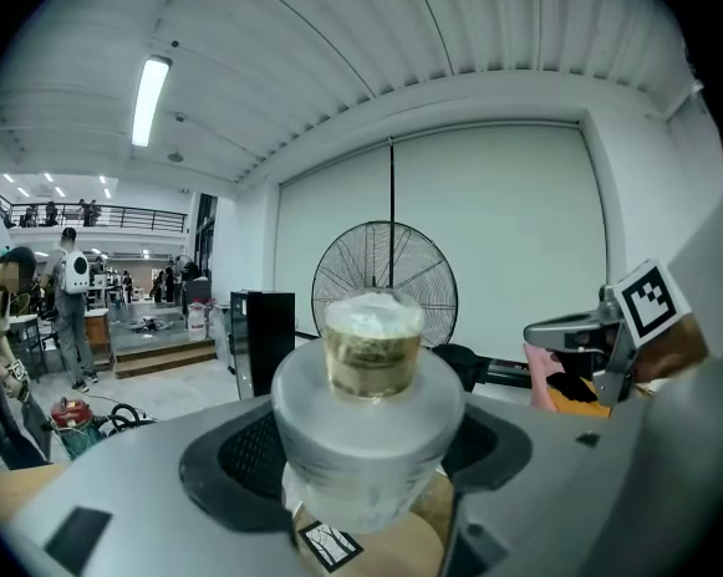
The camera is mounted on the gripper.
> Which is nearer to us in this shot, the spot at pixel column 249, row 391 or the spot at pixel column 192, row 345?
The spot at pixel column 249, row 391
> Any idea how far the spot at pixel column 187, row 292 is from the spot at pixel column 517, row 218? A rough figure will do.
4.8 meters
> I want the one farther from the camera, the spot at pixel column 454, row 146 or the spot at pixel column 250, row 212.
The spot at pixel column 250, row 212
